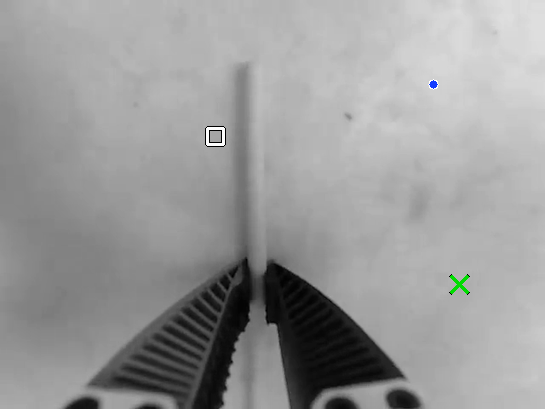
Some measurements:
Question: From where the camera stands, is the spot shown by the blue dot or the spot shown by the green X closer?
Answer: the spot shown by the blue dot

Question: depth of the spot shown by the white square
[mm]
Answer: 115 mm

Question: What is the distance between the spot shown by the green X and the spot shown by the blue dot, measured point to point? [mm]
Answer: 66 mm

